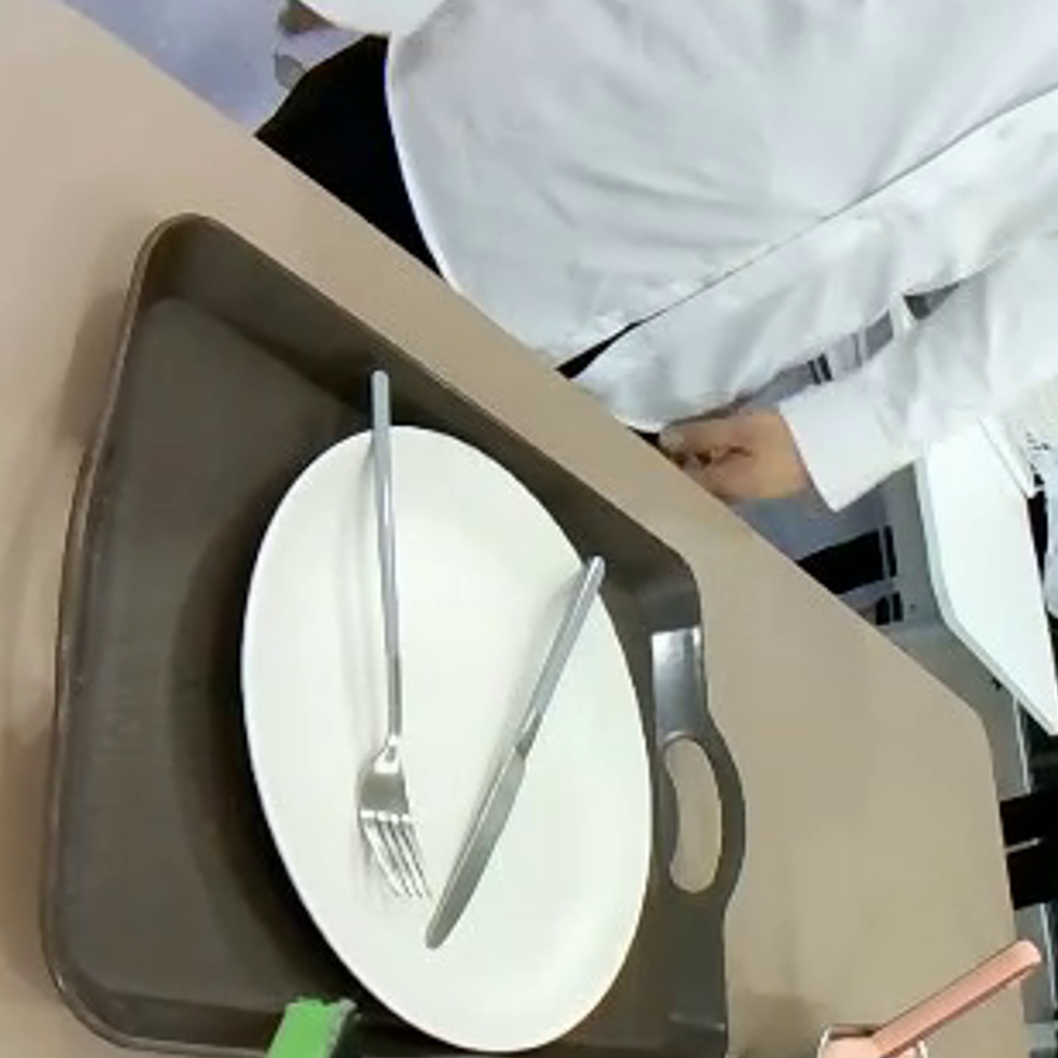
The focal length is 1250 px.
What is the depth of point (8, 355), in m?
0.351
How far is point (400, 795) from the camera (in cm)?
45.6
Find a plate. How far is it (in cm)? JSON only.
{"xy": [314, 664], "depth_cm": 43.6}
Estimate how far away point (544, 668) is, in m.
0.561
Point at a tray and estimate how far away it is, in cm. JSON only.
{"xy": [149, 699], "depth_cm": 37.9}
